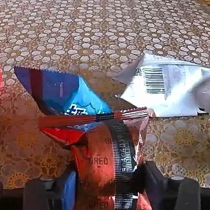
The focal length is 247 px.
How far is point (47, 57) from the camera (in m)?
0.30
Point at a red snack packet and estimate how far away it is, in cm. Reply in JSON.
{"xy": [111, 168], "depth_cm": 13.2}
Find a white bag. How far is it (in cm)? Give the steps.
Pixel: (174, 86)
Edges: (174, 116), (186, 62)
Size in the image = sqrt((186 - 174)^2 + (116 - 62)^2) = 55 px
Real size: about 5.5 cm
Distance from the camera = focal length * real size / size in the image = 247 * 5.5 / 55 = 24.7 cm
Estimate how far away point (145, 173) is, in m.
0.13
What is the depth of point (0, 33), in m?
0.35
